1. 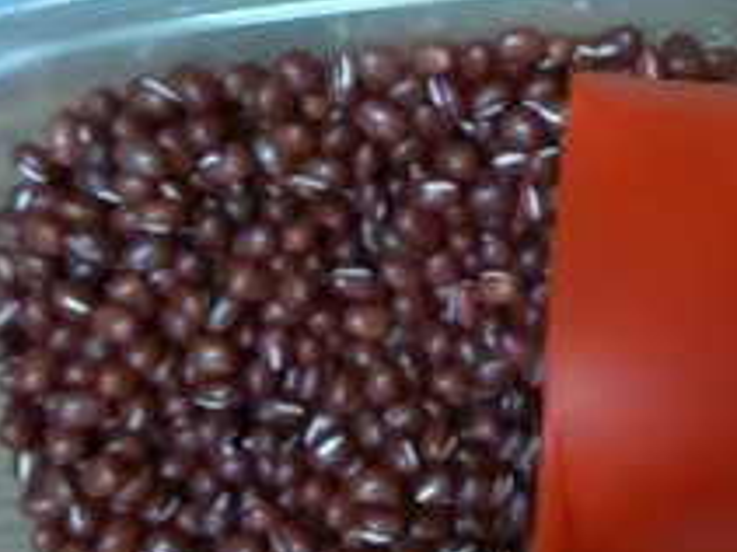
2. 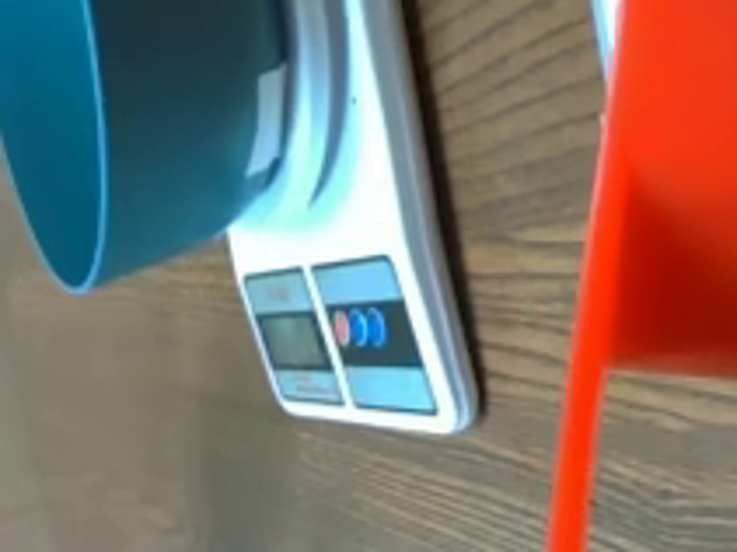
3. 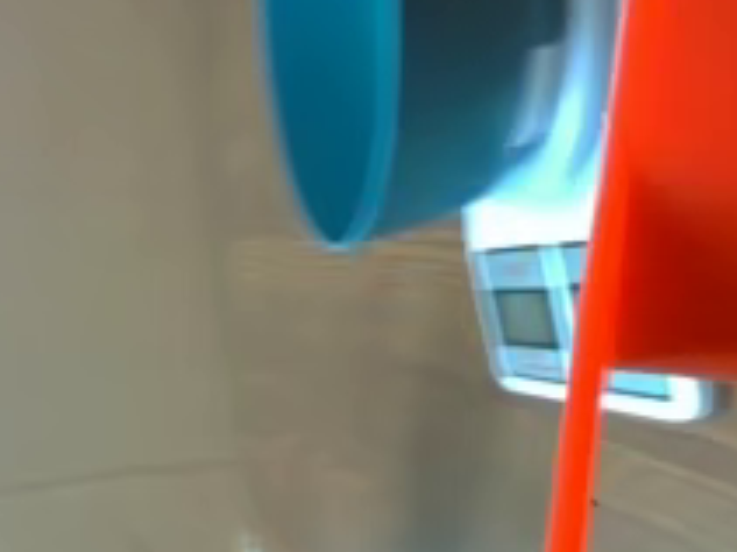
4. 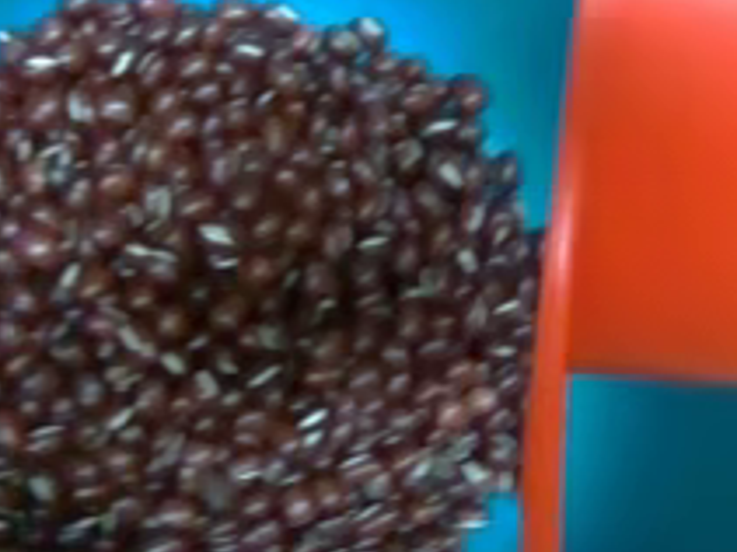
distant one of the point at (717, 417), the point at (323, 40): The point at (323, 40)
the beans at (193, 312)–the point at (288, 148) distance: 1.4 inches
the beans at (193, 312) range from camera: 7.9 inches
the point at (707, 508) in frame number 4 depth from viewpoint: 7.1 inches
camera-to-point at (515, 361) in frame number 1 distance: 6.8 inches
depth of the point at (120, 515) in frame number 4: 7.8 inches
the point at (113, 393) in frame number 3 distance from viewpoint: 45.4 inches
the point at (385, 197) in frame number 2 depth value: 14.3 inches
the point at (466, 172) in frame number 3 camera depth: 14.2 inches
